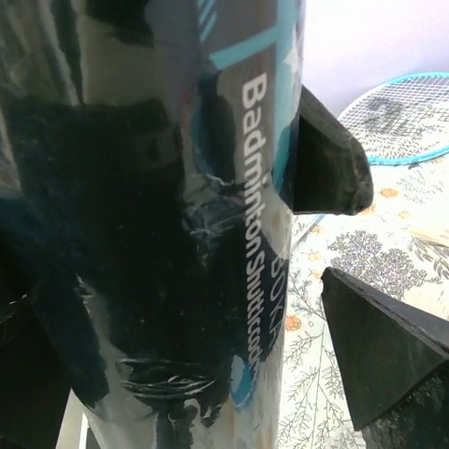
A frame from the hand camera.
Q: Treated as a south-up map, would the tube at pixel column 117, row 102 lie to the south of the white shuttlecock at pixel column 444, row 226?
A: yes
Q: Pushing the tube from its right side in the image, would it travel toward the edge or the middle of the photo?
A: the edge
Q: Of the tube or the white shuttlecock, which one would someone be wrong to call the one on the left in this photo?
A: the white shuttlecock
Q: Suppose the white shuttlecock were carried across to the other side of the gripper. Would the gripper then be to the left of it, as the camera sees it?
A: no
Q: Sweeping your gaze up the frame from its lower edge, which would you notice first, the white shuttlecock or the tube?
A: the white shuttlecock
